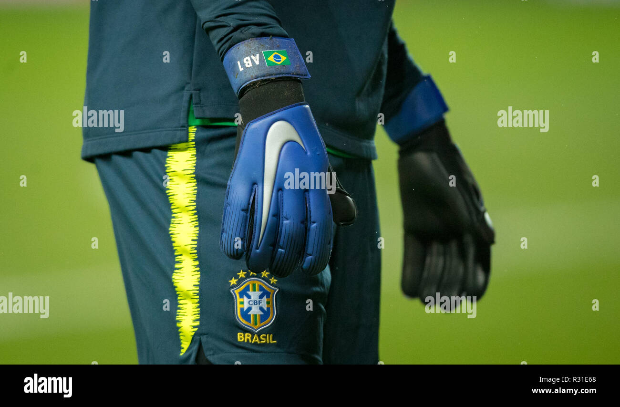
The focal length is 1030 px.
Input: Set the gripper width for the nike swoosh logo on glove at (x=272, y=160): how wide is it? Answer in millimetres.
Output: 44 millimetres
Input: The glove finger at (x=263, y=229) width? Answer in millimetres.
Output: Around 30 millimetres, I'd say.
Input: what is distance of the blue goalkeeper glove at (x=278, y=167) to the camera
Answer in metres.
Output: About 1.11 metres from the camera.
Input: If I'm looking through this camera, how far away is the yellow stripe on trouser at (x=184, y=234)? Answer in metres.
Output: Approximately 1.21 metres.
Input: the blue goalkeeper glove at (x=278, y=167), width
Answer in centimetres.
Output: I'd estimate 11 centimetres.
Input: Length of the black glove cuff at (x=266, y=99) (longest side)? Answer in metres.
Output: close to 0.08 metres
